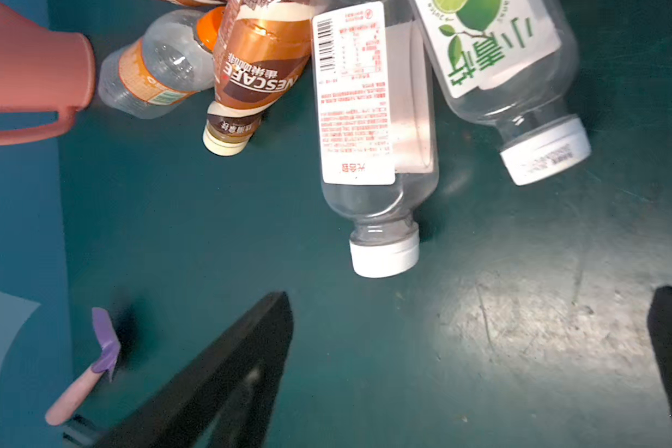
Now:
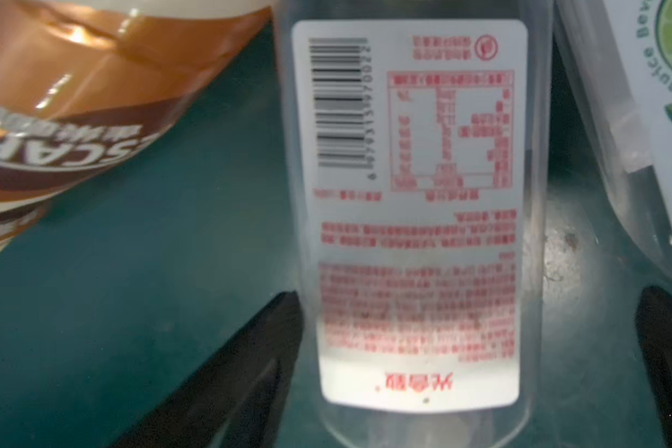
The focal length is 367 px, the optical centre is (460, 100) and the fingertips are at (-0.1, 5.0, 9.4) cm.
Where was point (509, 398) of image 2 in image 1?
[390, 181]
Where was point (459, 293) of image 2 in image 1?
[365, 121]
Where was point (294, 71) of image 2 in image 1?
[313, 36]
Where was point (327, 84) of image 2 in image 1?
[322, 38]
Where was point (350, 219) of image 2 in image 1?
[328, 92]
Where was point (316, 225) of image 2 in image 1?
[319, 97]
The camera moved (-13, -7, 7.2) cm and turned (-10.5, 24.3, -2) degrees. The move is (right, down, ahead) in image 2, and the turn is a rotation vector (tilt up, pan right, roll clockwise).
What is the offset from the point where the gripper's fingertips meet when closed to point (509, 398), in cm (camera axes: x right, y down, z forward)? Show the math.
In image 1: (390, 181)
Lens distortion: small
Without the rotation = (390, 181) rotated by (10.5, -24.3, 2) degrees = (204, 115)
Parallax in x = 204 - 509 = -305 px
Pixels from centre = 204 - 460 = -256 px
Depth = (focal length * move right - pixels from centre * move ahead) / parallax = (367 * (-13) - (-256) * 7.2) / (-305) = (-4771 - (-1843.2)) / (-305) = -2927.8 / (-305) = 9.6 cm
Right of the camera ~ 1.3 cm
Down from the camera ~ 7.3 cm
Offset = (right, down, depth) - fingertips = (1.3, 7.3, 9.6) - (-0.1, 5.0, 9.4) = (1.4, 2.3, 0.2) cm
Would closing now pinch that exact spot? no
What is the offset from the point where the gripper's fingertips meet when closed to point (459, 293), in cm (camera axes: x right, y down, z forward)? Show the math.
In image 1: (365, 121)
Lens distortion: small
Without the rotation = (365, 121) rotated by (10.5, -24.3, 2) degrees = (163, 42)
Parallax in x = 163 - 459 = -296 px
Pixels from centre = 163 - 460 = -297 px
Depth = (focal length * move right - pixels from centre * move ahead) / parallax = (367 * (-13) - (-297) * 7.2) / (-296) = (-4771 - (-2138.4)) / (-296) = -2632.6 / (-296) = 8.9 cm
Right of the camera ~ 0.0 cm
Down from the camera ~ 4.4 cm
Offset = (right, down, depth) - fingertips = (0.0, 4.4, 8.9) - (-0.1, 5.0, 9.4) = (0.1, -0.6, -0.5) cm
Would closing now pinch that exact spot? yes
